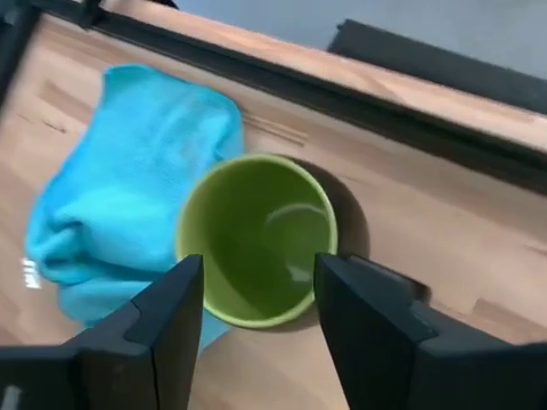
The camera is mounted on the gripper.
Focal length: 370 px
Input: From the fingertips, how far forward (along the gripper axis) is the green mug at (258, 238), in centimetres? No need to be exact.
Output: The green mug at (258, 238) is 14 cm ahead.
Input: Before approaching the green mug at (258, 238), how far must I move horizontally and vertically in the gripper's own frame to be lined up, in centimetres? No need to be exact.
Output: You'd move 1 cm to the right and 6 cm down.
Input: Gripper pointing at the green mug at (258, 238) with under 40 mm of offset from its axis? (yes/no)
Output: no
